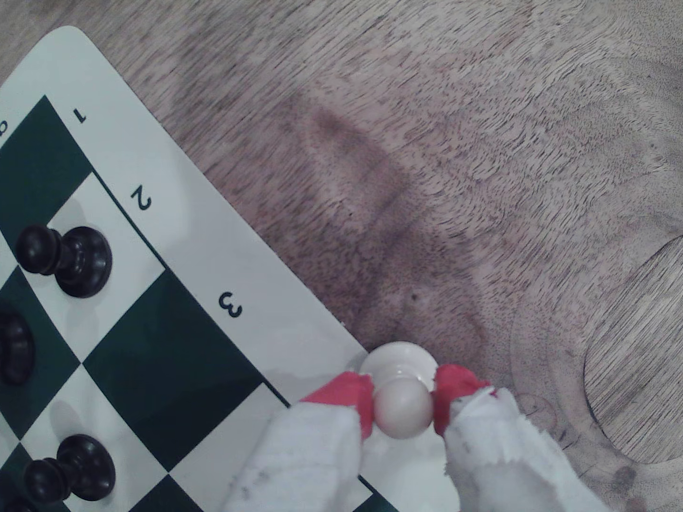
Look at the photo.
3D dist the cream pawn at pixel (399, 361) to the point at (189, 372)	2.0 inches.
camera range to the cream pawn at pixel (399, 361)	5.0 inches.
the point at (119, 283) camera range	5.6 inches.
the point at (613, 311) distance to camera	5.1 inches.
sensor-to-point at (385, 182) distance	5.5 inches.
